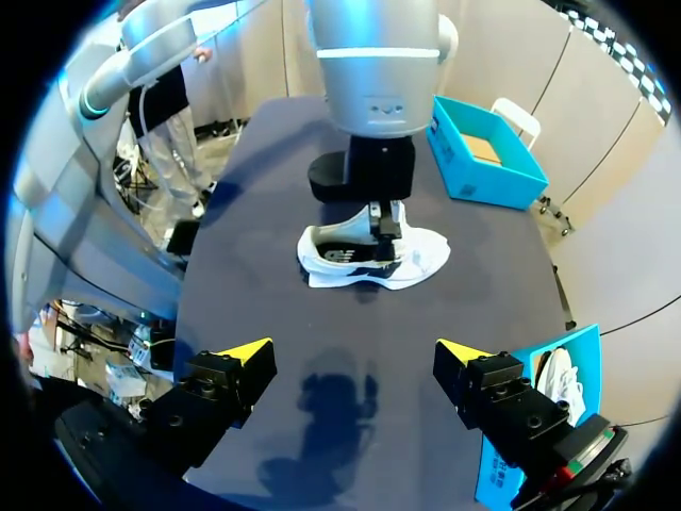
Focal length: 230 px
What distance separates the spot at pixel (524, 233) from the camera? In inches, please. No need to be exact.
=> about 21 inches
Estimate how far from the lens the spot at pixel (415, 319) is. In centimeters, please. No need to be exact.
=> about 41 centimeters
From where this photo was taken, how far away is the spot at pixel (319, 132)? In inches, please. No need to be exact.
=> about 25 inches
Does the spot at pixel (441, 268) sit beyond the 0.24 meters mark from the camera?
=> yes
